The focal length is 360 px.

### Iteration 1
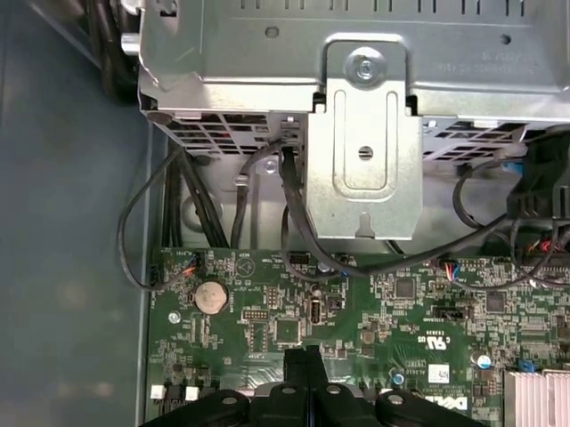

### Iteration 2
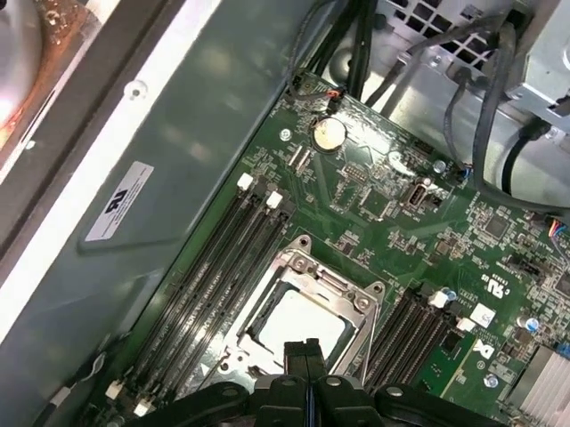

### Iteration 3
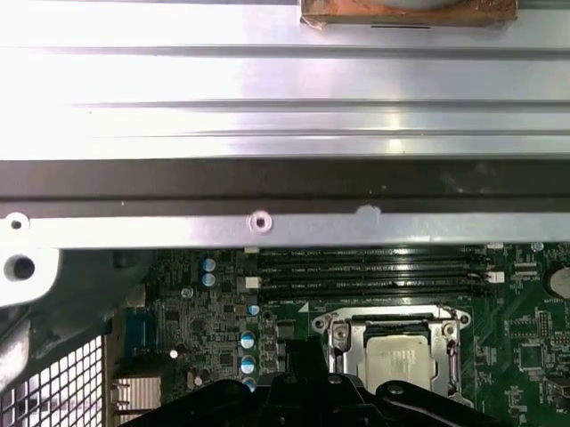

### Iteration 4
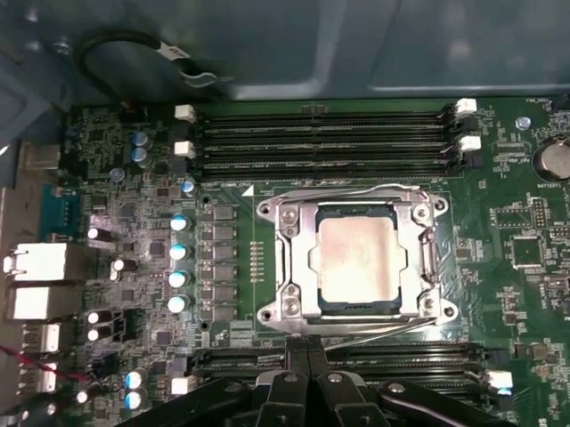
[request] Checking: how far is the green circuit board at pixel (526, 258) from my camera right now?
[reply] 18.6cm
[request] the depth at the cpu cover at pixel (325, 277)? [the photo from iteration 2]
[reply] 21.9cm
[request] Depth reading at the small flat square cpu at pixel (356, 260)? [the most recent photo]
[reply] 17.8cm
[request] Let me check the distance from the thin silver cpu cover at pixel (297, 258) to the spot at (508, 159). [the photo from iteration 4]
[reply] 13.0cm
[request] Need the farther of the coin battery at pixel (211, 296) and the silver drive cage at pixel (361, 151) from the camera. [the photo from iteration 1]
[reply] The coin battery
